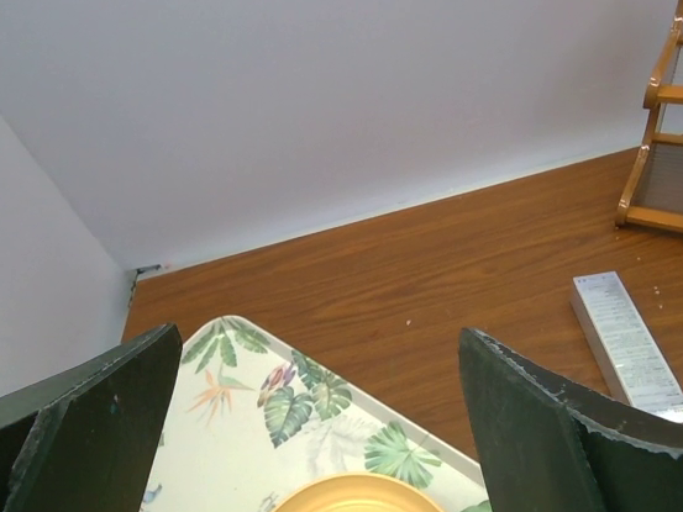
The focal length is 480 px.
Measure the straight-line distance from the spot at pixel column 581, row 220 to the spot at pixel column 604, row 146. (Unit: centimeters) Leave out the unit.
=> 17.2
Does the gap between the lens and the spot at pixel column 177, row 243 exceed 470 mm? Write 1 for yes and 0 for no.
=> 1
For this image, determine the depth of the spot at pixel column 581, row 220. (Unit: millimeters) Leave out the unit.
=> 613
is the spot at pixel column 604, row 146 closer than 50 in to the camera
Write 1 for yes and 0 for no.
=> 1
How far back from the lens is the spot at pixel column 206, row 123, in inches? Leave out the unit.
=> 25.0
